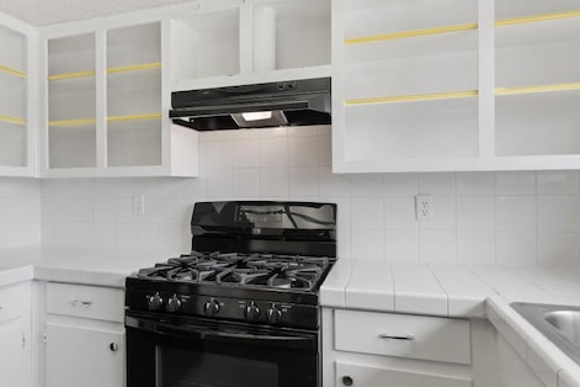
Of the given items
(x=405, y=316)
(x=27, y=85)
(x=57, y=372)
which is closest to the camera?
(x=405, y=316)

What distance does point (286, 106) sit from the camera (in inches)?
64.9

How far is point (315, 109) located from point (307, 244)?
27.5 inches

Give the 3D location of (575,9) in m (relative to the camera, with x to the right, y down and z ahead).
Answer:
(1.22, -0.79, 1.86)

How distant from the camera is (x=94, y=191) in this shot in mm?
2399

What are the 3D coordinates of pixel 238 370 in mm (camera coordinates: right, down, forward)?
(-195, 653, 1472)

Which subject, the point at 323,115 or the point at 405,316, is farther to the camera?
the point at 323,115

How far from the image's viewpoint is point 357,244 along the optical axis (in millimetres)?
2037

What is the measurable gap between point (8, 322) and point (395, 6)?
2267mm

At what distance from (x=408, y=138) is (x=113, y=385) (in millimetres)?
1740

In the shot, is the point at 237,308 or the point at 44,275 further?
the point at 44,275

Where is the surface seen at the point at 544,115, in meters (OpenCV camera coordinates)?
(1.10, -0.34, 1.88)

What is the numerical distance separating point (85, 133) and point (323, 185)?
139 cm

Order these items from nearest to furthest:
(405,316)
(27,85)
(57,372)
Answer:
1. (405,316)
2. (57,372)
3. (27,85)

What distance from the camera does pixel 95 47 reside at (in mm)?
2134

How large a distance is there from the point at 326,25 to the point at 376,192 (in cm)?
88

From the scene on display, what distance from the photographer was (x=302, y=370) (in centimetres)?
141

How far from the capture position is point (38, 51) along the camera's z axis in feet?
7.02

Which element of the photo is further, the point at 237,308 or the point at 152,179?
the point at 152,179

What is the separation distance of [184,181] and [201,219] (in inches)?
10.8

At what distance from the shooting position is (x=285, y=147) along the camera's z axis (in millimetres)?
2115

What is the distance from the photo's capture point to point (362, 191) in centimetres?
203

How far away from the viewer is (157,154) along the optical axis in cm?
210
